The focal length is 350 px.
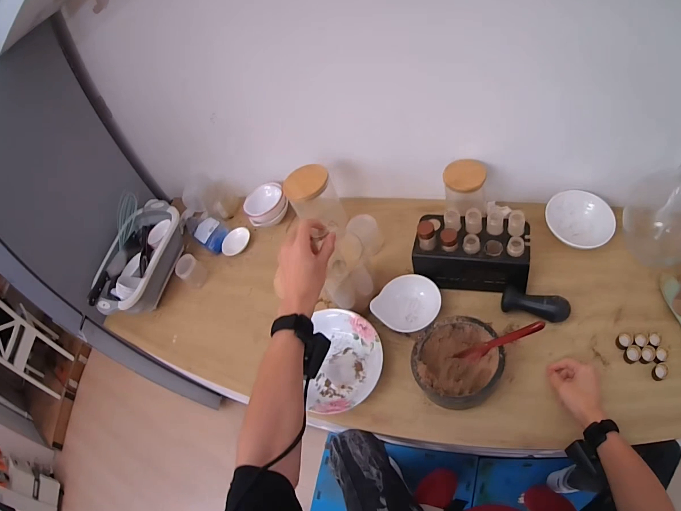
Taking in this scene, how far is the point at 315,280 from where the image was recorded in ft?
1.626

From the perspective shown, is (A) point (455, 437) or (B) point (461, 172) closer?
(A) point (455, 437)

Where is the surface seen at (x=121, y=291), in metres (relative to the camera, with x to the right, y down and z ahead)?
(-0.587, 0.105, 0.796)

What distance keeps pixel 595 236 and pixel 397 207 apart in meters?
0.447

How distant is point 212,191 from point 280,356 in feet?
2.259

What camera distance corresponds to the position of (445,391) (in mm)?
457

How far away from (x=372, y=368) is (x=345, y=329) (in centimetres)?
9.2

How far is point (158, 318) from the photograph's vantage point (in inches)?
33.36

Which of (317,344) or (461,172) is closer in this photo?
(317,344)

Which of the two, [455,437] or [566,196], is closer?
[455,437]

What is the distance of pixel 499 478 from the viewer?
2.747 ft

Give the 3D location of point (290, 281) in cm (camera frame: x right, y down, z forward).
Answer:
(-7.0, 3.7, 48.6)

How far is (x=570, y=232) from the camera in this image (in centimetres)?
61.2

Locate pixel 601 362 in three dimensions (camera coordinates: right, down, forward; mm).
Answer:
(424, 196, 454)

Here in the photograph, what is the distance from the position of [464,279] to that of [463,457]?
695 mm

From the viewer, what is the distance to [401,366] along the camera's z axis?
1.903ft

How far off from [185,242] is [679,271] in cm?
123.2

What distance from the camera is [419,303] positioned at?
0.615 metres

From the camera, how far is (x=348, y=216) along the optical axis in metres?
0.798

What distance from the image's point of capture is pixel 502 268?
1.832 ft

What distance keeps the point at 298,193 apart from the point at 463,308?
398 mm
